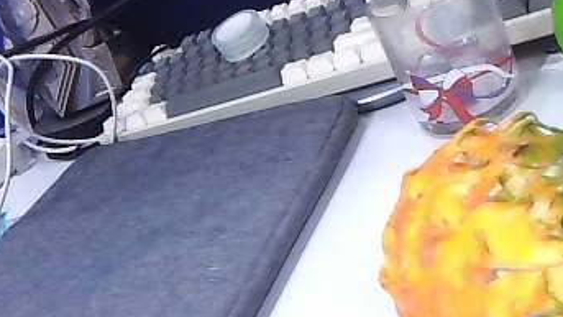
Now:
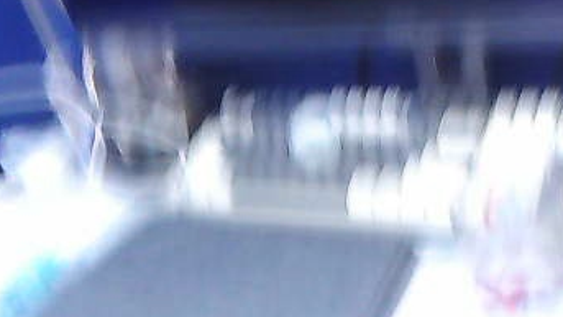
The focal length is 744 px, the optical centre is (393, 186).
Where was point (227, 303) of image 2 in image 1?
[163, 190]
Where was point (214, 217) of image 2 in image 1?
[149, 132]
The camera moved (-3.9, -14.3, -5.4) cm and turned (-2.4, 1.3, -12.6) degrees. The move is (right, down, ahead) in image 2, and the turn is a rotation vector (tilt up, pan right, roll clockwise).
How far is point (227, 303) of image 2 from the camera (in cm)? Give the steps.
Same point in image 1: (163, 190)
Lens distortion: small
Corrected for the turn = (163, 190) rotated by (2.4, -1.3, 12.6) degrees = (152, 106)
Parallax in y = 106 - 303 = -197 px
Pixels from centre = 106 - 186 = -80 px
Depth = (focal length * move down - pixels from centre * move ahead) / parallax = (744 * (-14.3) - (-80) * (-5.4)) / (-197) = (-10639.2 - 432) / (-197) = -11071.2 / (-197) = 56.2 cm
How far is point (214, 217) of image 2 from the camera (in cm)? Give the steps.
Same point in image 1: (149, 132)
Lens distortion: small
Corrected for the turn = (149, 132) rotated by (2.4, -1.3, 12.6) degrees = (150, 46)
Parallax in y = 46 - 217 = -171 px
Pixels from centre = 46 - 186 = -140 px
Depth = (focal length * move down - pixels from centre * move ahead) / parallax = (744 * (-14.3) - (-140) * (-5.4)) / (-171) = (-10639.2 - 756) / (-171) = -11395.2 / (-171) = 66.6 cm
